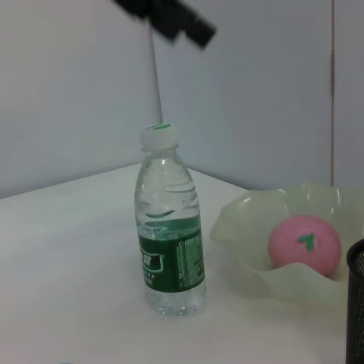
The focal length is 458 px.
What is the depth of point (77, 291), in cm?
50.2
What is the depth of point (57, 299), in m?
0.492
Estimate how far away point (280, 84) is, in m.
0.620
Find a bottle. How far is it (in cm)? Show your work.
Pixel: (171, 227)
Endpoints: (159, 125), (176, 314)
Span in the image = √((176 − 159)² + (314 − 125)²) = 190 px
True span ≈ 17.7 cm
Depth = focal length × true span / span in the image = 458 × 17.7 / 190 = 42.7 cm
